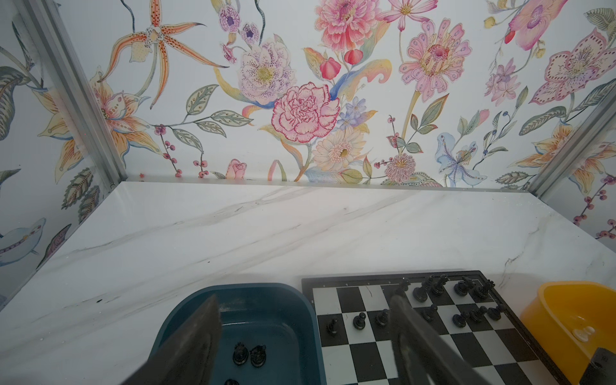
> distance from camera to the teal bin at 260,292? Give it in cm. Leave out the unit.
27.2
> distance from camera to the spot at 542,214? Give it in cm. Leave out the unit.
56.6
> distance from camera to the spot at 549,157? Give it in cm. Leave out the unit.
63.8
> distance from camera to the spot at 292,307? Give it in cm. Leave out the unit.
27.5
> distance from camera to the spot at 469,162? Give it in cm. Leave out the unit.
63.8
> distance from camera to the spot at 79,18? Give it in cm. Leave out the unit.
36.9
